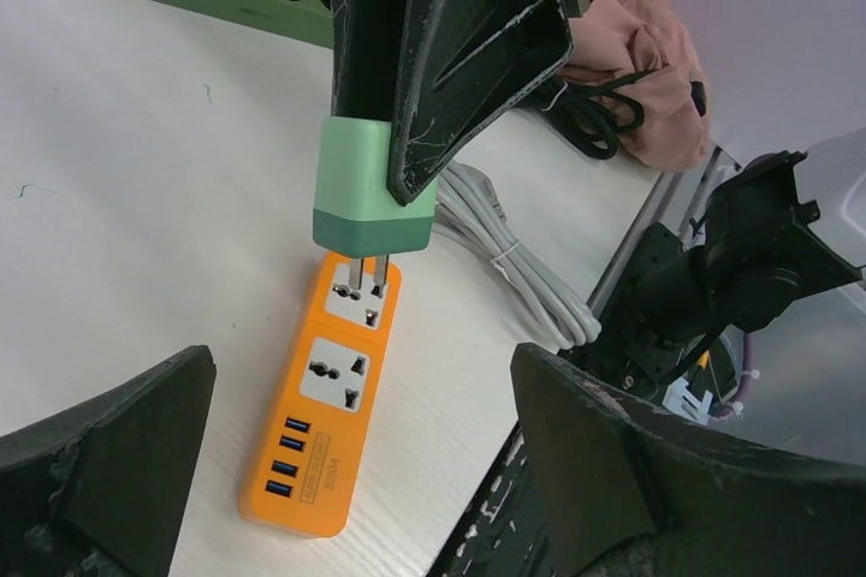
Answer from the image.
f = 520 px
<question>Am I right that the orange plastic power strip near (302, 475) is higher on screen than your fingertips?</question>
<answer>No.</answer>
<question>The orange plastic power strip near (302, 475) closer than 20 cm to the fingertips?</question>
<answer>Yes.</answer>
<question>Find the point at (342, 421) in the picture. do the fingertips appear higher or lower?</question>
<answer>Higher.</answer>
